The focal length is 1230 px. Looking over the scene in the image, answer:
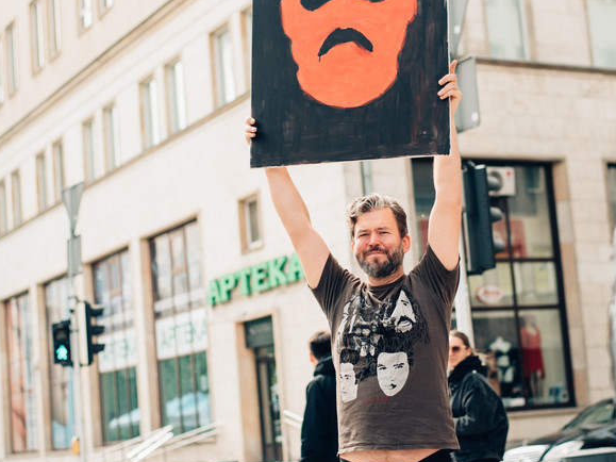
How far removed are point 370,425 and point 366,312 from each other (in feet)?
1.21

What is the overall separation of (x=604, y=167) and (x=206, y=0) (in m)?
8.78

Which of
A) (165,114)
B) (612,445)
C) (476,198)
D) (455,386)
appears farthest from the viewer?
(165,114)

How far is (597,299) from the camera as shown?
23110 millimetres

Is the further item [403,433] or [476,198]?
[476,198]

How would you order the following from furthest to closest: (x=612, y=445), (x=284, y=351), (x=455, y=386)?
(x=284, y=351)
(x=612, y=445)
(x=455, y=386)

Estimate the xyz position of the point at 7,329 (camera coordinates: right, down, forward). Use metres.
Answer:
(-9.19, 3.01, 38.14)

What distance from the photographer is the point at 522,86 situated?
22.8 metres

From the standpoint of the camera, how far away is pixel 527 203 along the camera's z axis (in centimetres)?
2311

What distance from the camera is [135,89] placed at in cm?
2865

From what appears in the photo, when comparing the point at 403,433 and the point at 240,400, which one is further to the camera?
the point at 240,400

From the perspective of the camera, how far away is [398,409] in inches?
152

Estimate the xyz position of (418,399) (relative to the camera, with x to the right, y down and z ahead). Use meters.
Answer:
(0.35, 0.53, 3.88)

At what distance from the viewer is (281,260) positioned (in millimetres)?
23035

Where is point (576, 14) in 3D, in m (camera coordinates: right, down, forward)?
(5.22, -4.21, 23.85)

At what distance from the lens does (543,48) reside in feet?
76.5

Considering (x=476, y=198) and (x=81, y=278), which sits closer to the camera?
(x=476, y=198)

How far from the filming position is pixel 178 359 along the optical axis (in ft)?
89.0

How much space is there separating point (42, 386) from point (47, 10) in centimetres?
1038

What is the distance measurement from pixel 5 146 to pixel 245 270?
51.4 ft

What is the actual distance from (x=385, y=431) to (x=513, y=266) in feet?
63.4

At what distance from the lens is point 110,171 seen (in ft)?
97.7

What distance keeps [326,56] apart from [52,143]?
30415 mm
